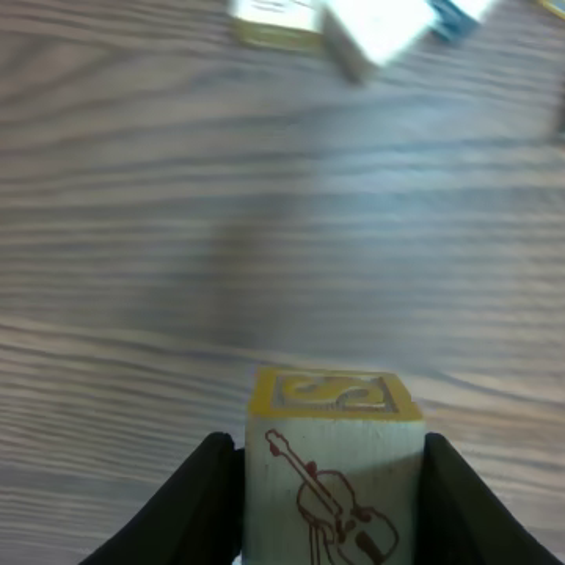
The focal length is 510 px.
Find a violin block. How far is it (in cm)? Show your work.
Location: (336, 426)
Endpoints: (245, 466), (419, 471)
Size in pixels = √((419 − 245)² + (471 − 466)²) = 174 px
Physical size ≈ 2.8 cm
Distance = focal length × physical size / size in pixels = 510 × 2.8 / 174 = 8.2 cm
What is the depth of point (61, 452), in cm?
23.5
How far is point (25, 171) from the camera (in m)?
0.217
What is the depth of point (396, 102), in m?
0.216
